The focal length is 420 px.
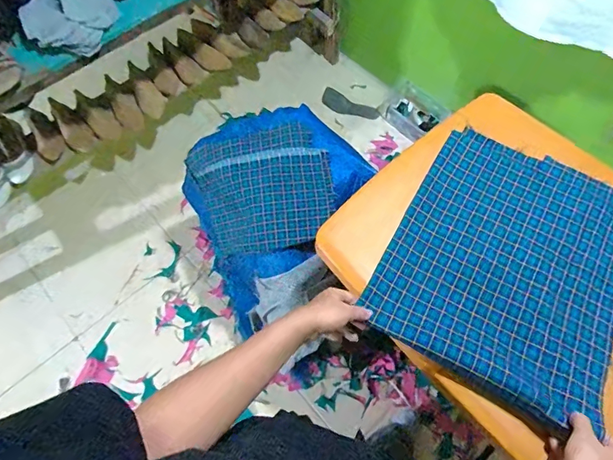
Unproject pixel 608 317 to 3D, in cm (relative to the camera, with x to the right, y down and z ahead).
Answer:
(43.4, 12.6, 58.4)

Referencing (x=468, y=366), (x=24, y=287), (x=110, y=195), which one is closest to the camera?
(x=468, y=366)

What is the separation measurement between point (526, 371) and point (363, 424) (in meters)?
0.758

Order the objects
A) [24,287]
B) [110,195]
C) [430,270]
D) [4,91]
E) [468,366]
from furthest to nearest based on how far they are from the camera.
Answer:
[110,195], [24,287], [4,91], [430,270], [468,366]

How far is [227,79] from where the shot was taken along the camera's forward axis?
68.31 inches

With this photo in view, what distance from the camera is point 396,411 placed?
1203mm

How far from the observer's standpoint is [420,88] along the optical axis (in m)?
1.586

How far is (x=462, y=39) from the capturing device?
1.410m

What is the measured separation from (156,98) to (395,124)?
85.3 centimetres

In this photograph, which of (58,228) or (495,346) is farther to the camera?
(58,228)

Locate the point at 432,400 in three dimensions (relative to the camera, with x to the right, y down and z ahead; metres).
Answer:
(0.363, 0.489, 1.203)

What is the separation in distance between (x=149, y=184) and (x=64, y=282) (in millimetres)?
506

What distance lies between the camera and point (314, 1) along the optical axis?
1.543 m

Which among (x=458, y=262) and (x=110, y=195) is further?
(x=110, y=195)

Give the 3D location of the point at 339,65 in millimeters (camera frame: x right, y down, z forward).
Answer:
(142, -687, 1751)

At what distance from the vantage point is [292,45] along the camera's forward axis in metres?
1.805

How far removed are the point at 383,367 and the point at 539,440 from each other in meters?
0.749

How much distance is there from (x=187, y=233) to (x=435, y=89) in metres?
1.039

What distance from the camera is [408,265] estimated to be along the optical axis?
63.0 cm

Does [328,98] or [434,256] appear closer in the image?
[434,256]

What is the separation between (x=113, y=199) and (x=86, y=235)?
9.84 inches

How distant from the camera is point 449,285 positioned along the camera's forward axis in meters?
0.620

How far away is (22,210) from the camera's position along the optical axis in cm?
151.5
